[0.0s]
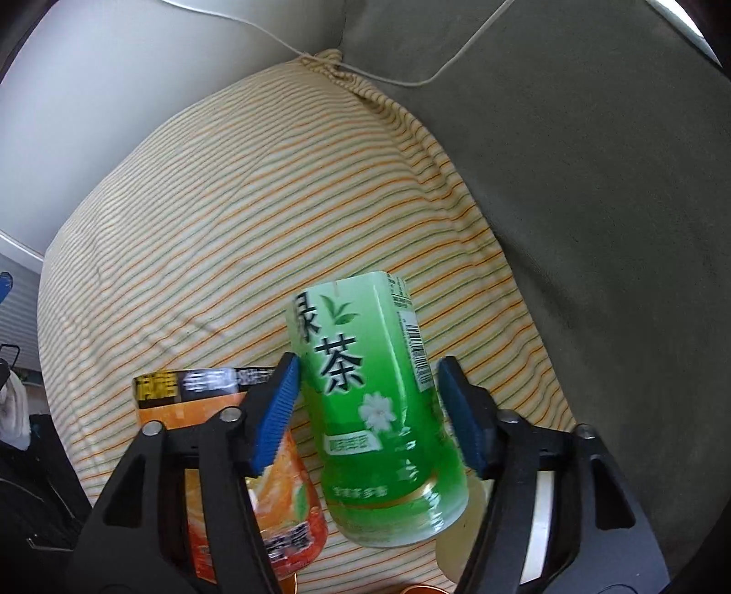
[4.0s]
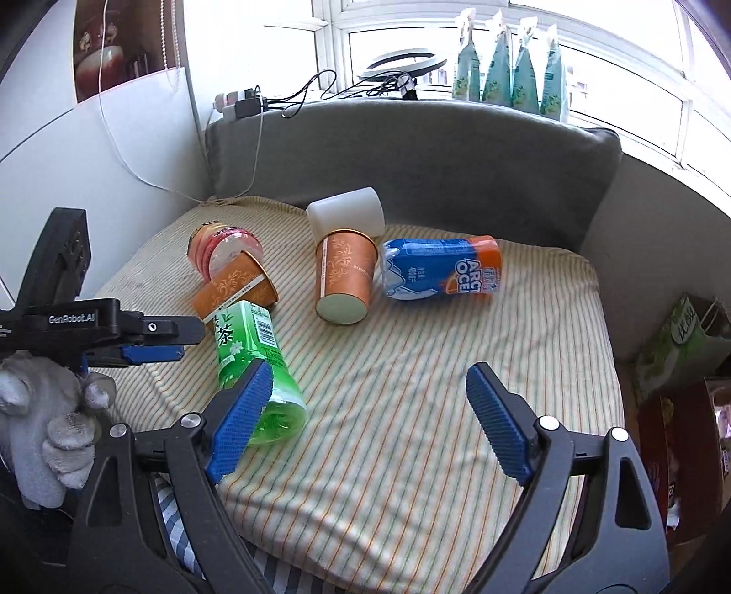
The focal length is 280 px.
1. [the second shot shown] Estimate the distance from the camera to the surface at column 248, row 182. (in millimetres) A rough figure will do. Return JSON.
{"value_mm": 560}
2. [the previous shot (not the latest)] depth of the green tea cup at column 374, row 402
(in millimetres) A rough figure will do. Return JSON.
{"value_mm": 91}
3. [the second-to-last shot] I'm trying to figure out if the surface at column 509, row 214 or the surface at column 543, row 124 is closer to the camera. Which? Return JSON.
{"value": "surface at column 543, row 124"}
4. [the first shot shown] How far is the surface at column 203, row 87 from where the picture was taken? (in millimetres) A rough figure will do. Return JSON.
{"value_mm": 230}
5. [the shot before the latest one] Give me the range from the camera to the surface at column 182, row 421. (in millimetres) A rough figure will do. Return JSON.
{"value_mm": 80}
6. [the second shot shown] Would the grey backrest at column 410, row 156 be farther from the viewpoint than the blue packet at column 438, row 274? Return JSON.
{"value": true}
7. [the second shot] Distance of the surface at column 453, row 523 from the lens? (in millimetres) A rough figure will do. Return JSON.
{"value_mm": 136}
